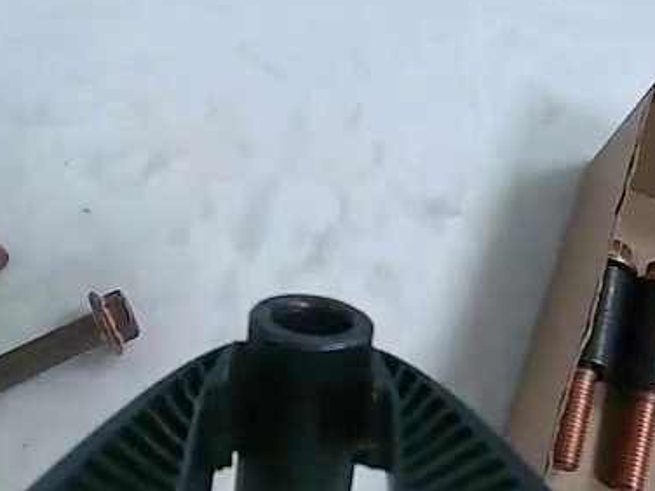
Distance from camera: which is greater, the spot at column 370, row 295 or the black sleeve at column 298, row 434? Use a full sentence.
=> In terms of distance to the camera, between the spot at column 370, row 295 and the black sleeve at column 298, row 434 the larger belongs to the spot at column 370, row 295.
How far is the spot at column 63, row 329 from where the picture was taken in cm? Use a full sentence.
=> From the viewpoint of this photo, the spot at column 63, row 329 is 23.2 cm away.
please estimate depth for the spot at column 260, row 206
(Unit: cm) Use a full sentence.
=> The distance from the camera to the spot at column 260, row 206 is 26.7 cm.
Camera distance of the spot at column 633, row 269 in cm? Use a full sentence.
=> The estimated depth of the spot at column 633, row 269 from the camera is 27.3 cm.
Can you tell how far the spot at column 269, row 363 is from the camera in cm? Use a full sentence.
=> The camera's distance to the spot at column 269, row 363 comes out to 11.8 cm.
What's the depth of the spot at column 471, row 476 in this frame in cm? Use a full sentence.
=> The photo places the spot at column 471, row 476 at a depth of 9.8 cm.
